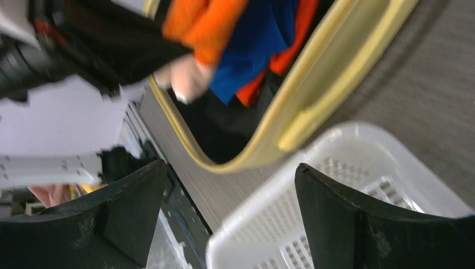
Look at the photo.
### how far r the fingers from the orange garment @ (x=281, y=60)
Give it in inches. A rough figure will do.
8 in

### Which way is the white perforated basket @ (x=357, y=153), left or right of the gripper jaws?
right

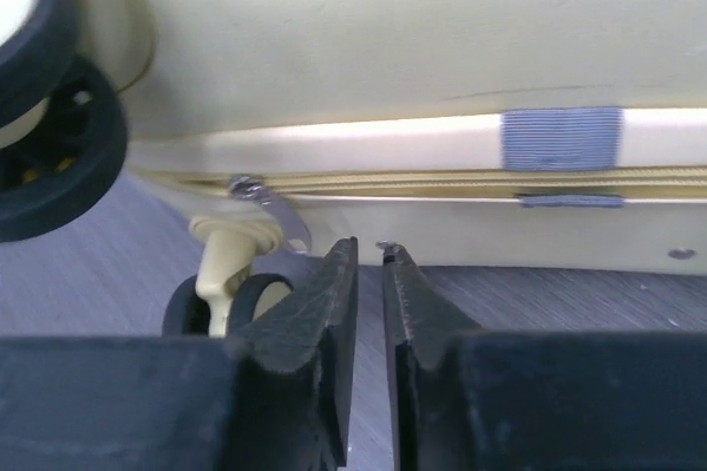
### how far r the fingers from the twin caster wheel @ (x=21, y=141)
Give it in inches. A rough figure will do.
4 in

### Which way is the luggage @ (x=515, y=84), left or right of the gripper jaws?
right

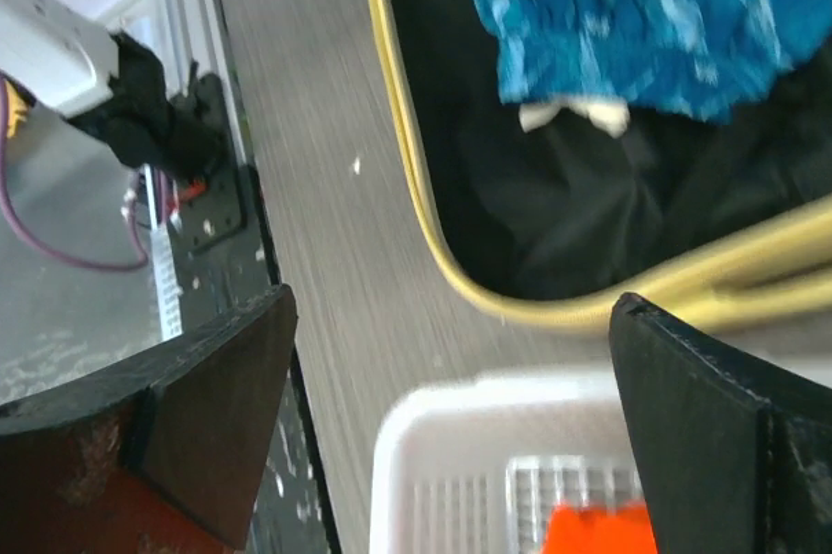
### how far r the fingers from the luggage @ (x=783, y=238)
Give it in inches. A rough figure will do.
7 in

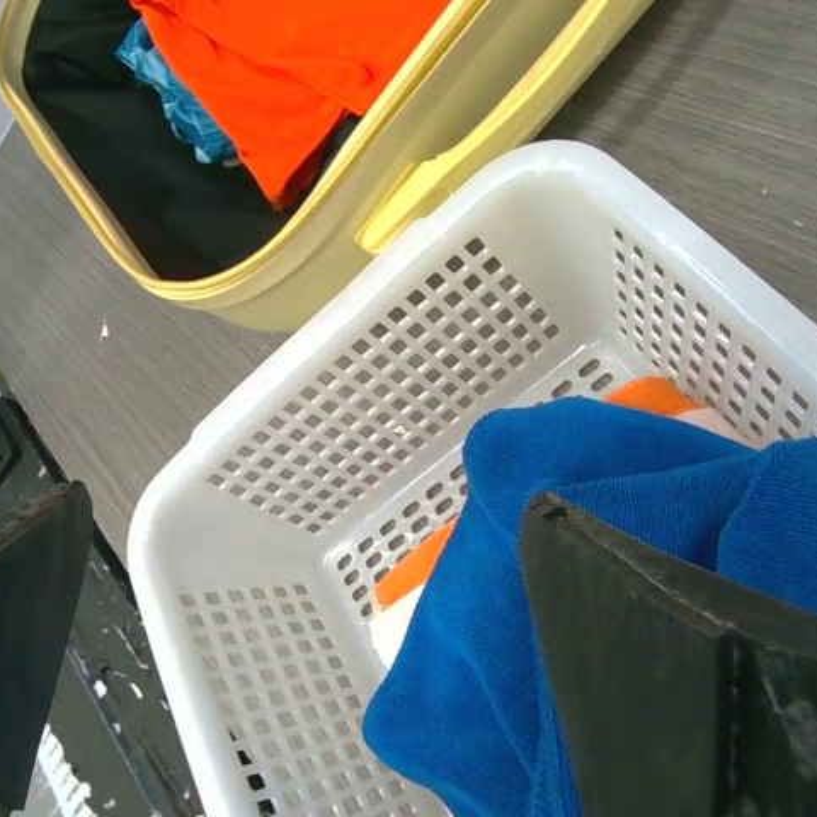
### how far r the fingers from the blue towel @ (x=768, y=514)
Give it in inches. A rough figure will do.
5 in

